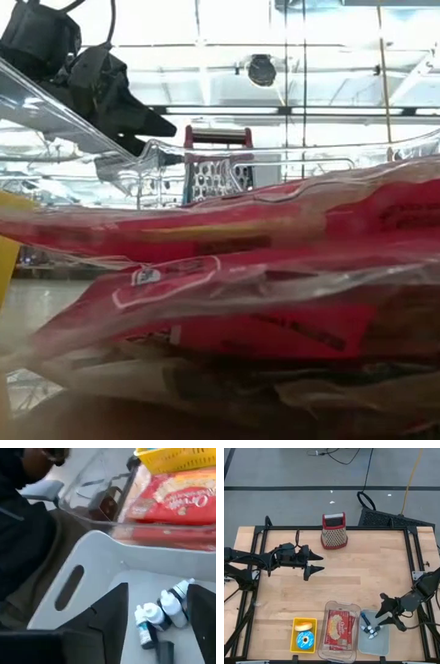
Measured from the camera, the surface at (162, 573) sits behind the small white food colouring bottles seen at (172, 602) by 62 millimetres.
The surface at (194, 612) sits 88 millimetres from the camera.
Of the surface at (114, 504) and the surface at (122, 628), the more remote from the camera is the surface at (114, 504).
